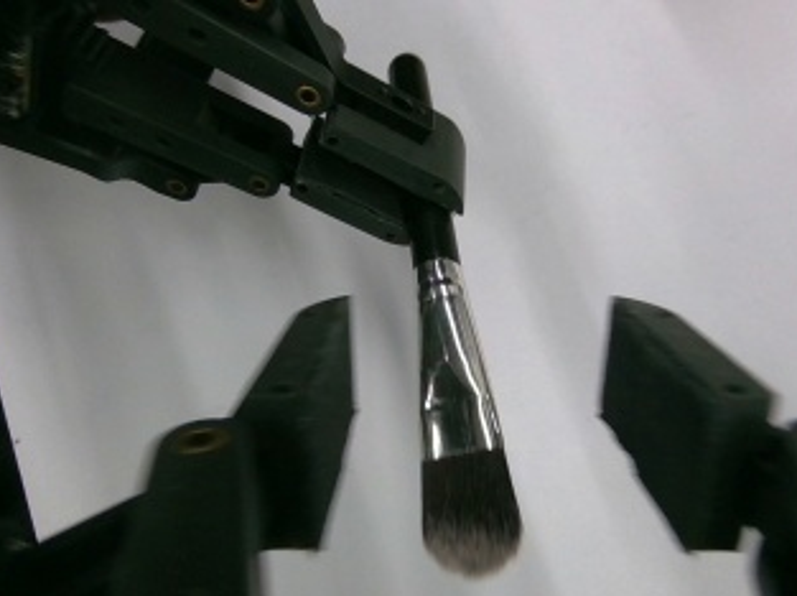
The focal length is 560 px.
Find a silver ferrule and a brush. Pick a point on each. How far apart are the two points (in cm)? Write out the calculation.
Silver ferrule: pixel (462, 426), depth ≈ 11.9 cm
Brush: pixel (472, 525), depth ≈ 11.1 cm
Gap in the image plane ≈ 1.8 cm
Depth gap = 11.9 − 11.1 = 0.8 cm
Straight-line distance = √(gap in the image plane² + depth gap²) = √(1.8² + 0.8²) = 2.0 cm
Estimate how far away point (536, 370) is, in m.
0.207
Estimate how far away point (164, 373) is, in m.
0.206
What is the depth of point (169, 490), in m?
0.060
